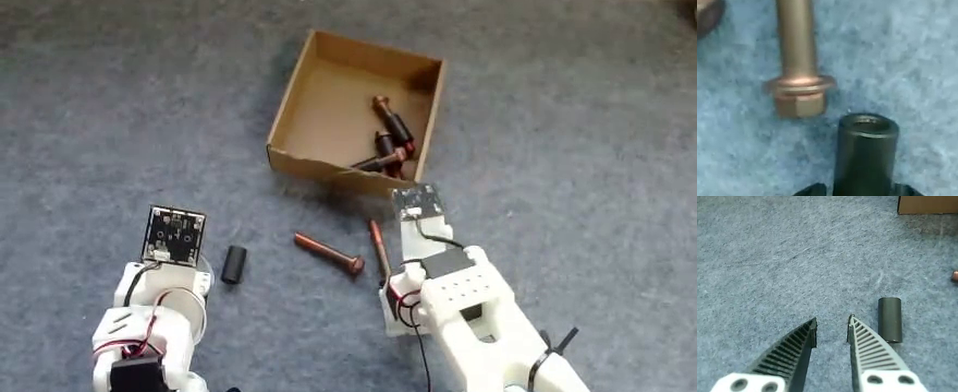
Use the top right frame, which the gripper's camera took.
1. Please tell me the depth of point (708, 70) as seen from the camera.
1: 37 centimeters 2: 11 centimeters 3: 68 centimeters 4: 21 centimeters
2
2. how far is it point (749, 36) to the black sleeve at (865, 168)
1: 5 centimeters 2: 9 centimeters
1
3. In three-dimensional space, how far apart are point (803, 137) and point (717, 141)?
1: 3 centimeters 2: 1 centimeter
1
4. Please determine how far apart point (708, 70) and point (719, 170) are.
1: 3 centimeters 2: 5 centimeters
1
5. camera to the black sleeve at (865, 168) distance pls
1: 2 centimeters 2: 6 centimeters 3: 4 centimeters 4: 10 centimeters
4
6. So how far away from us is point (717, 141) in this picture?
1: 22 centimeters 2: 12 centimeters
2
7. what depth is point (803, 137) at
1: 12 centimeters 2: 18 centimeters
1
